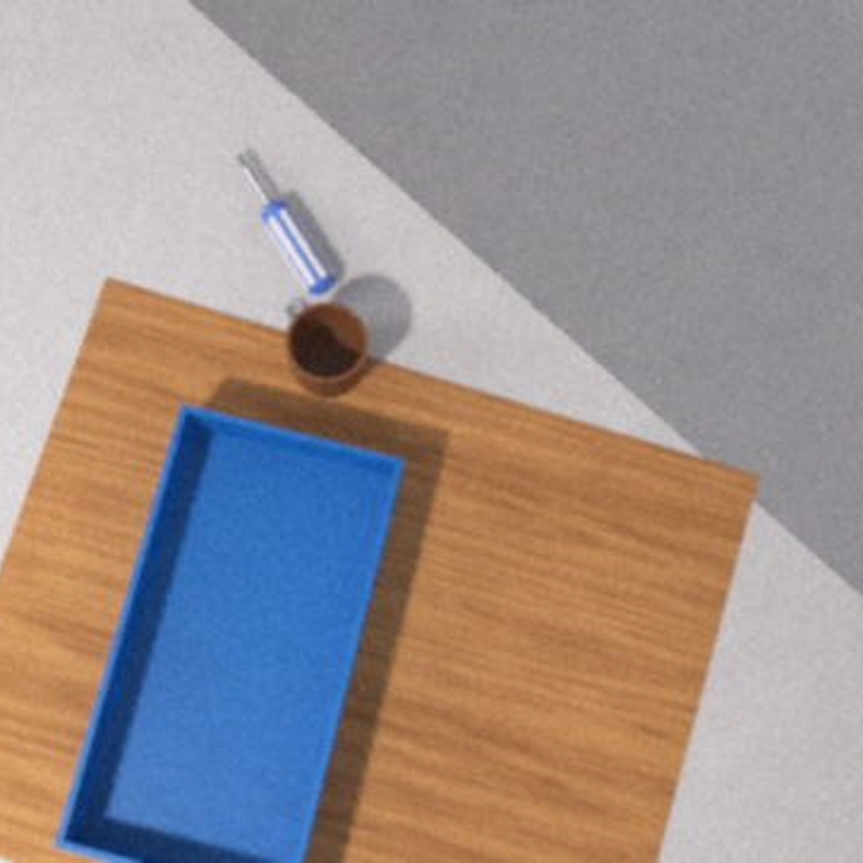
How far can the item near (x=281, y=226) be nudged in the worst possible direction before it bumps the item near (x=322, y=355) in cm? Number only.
1.8

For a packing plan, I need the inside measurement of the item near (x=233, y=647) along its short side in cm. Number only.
13.1

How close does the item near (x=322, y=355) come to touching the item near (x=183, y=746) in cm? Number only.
3.4

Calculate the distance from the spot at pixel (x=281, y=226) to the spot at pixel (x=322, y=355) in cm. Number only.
8.8

